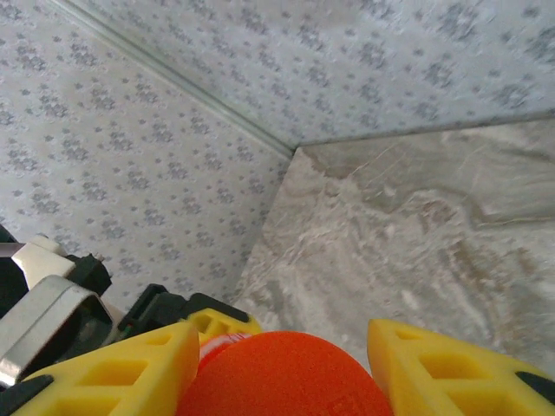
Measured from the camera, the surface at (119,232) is 71.5 cm away.
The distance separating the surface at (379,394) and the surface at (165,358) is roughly 4.6 cm.
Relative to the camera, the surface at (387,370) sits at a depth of 7.8 cm.
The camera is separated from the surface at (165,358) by 7.0 cm.
